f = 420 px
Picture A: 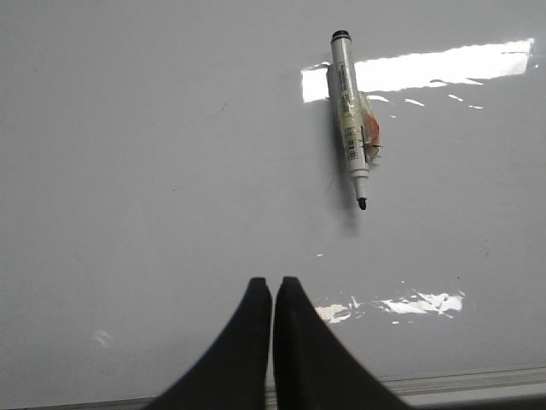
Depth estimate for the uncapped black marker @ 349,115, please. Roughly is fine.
about 29 centimeters

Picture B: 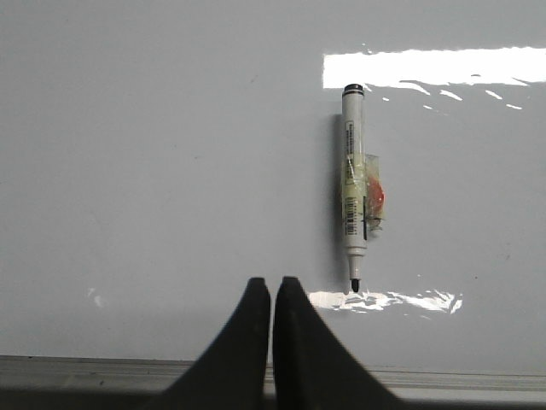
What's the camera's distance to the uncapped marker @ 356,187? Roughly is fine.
about 27 centimeters

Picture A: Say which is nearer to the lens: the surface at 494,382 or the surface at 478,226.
the surface at 494,382

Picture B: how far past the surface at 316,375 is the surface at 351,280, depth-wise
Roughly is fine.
about 20 centimeters

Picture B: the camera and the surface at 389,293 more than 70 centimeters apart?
no

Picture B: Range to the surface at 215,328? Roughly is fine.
about 27 centimeters

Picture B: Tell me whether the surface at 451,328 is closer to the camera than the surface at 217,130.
yes

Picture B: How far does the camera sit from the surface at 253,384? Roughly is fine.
about 7 centimeters

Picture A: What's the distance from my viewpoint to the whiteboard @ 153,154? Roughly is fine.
about 31 centimeters

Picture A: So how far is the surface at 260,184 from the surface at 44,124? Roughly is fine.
about 17 centimeters

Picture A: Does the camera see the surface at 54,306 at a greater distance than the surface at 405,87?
no

